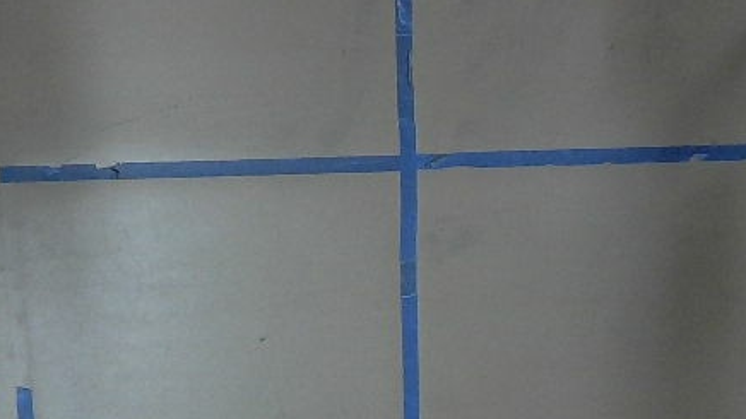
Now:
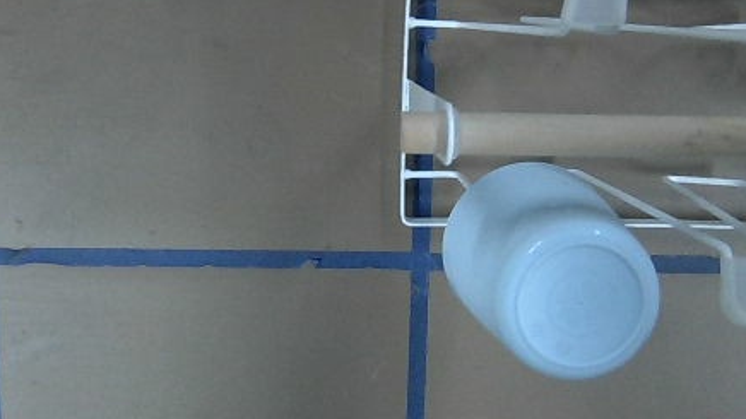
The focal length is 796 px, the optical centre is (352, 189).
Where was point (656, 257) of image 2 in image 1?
out of view
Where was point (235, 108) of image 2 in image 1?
[634, 20]
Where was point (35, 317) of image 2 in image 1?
[450, 216]
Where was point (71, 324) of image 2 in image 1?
[482, 220]
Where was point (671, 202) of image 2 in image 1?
out of view
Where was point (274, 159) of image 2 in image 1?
[667, 64]
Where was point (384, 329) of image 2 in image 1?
out of view
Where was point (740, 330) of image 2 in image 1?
out of view
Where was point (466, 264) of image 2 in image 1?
out of view
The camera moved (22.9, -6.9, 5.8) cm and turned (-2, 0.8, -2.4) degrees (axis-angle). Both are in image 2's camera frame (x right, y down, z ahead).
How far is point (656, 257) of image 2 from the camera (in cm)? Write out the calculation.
Match in image 1: out of view, so can't triangulate
Depth by eye ≈ 43.2 cm
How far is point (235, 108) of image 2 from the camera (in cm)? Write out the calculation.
Match in image 1: (634, 20)
Lens distortion: small
With the camera's turn undone = (634, 20) rotated by (2, -0.8, 2.4) degrees = (631, 3)
Disparity in x = 631 − 235 = 396 px
Pixels from centre = 631 − 352 = 279 px
Depth = (focal length × move right − pixels from centre × move ahead) ÷ disparity = (796 × 22.9 − 279 × 5.8) ÷ 396 = (18228.4 − 1618.2) ÷ 396 = 16610.2 ÷ 396 = 41.9 cm
